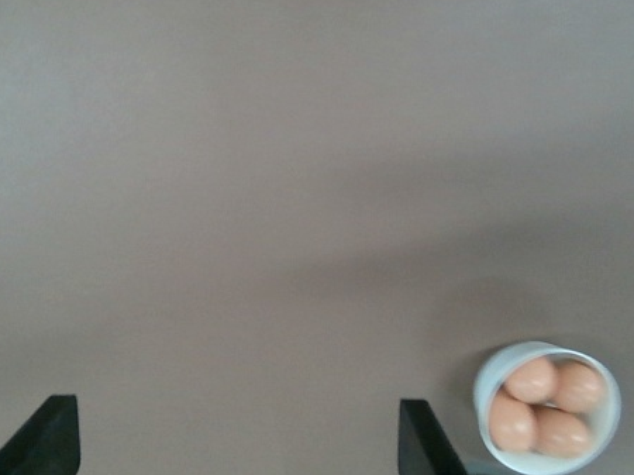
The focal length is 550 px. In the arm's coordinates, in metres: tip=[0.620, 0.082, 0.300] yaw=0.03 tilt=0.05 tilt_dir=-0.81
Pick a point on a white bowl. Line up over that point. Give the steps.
White bowl: at (603, 420)
Where the gripper would land: (250, 227)
Gap right in the image: about 0.300 m
Gap up in the image: about -0.168 m
Image right, in the arm's axes = (cos(yaw), sin(yaw)) = (cos(0.03), sin(0.03)) = (1.000, 0.030)
Image up, in the arm's axes = (-sin(yaw), cos(yaw)) = (-0.030, 1.000)
Move = gap right * image right + gap up * image up = 0.300 * (1.000, 0.030) + (-0.168) * (-0.030, 1.000) = (0.305, -0.159) m
New position = tip + move = (0.620, 0.082) + (0.305, -0.159) = (0.925, -0.077) m
Length of the move = sqrt(0.305^2 + (-0.159)^2) = 0.344 m
Lined up already (within 0.02 m)? 0.344 >= 0.02, so no
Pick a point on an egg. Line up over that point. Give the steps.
Egg: at (531, 382)
Where the gripper would land: (250, 227)
Gap right in the image: about 0.229 m
Gap up in the image: about -0.126 m
Image right, in the arm's axes = (cos(yaw), sin(yaw)) = (cos(0.03), sin(0.03)) = (1.000, 0.030)
Image up, in the arm's axes = (-sin(yaw), cos(yaw)) = (-0.030, 1.000)
Move = gap right * image right + gap up * image up = 0.229 * (1.000, 0.030) + (-0.126) * (-0.030, 1.000) = (0.233, -0.119) m
New position = tip + move = (0.620, 0.082) + (0.233, -0.119) = (0.853, -0.037) m
Length of the move = sqrt(0.233^2 + (-0.119)^2) = 0.262 m
Lined up already (within 0.02 m)? 0.262 >= 0.02, so no
